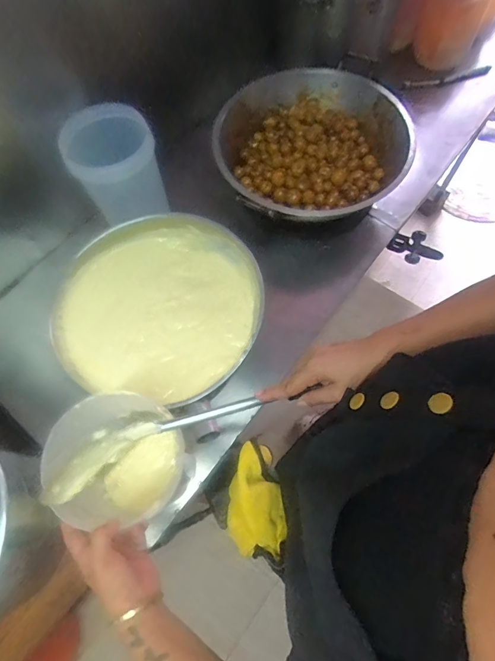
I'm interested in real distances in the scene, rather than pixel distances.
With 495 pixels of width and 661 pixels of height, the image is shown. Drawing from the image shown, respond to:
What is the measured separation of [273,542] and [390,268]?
154.7cm

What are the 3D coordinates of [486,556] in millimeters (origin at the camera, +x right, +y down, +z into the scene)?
(127, 119, 204)

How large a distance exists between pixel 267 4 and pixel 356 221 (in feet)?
1.748

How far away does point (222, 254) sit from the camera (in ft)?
2.405

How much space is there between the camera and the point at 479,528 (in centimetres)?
21.3

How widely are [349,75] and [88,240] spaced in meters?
0.691

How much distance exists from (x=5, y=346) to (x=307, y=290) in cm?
66.8

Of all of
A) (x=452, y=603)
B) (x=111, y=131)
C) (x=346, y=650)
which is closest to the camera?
(x=452, y=603)

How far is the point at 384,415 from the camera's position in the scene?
29.6cm

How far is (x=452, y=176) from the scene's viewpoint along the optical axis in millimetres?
1835

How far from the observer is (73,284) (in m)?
0.705

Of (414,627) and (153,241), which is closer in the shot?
(414,627)

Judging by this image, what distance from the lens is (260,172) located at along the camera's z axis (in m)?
0.815

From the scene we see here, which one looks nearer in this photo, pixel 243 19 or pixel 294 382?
pixel 294 382

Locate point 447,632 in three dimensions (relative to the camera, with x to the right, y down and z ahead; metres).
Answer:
(0.105, 0.157, 0.201)

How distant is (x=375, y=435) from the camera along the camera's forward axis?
29.1 cm

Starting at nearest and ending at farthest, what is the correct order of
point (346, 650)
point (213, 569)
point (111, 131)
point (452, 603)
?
point (452, 603)
point (346, 650)
point (111, 131)
point (213, 569)

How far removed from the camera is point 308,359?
442 millimetres

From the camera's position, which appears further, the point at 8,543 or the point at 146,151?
the point at 146,151

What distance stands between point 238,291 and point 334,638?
53.5 cm

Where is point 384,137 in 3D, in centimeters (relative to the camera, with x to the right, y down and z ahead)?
(30.3, -42.5, 84.7)

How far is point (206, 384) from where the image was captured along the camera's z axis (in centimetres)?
64.6

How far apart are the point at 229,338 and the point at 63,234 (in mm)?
447
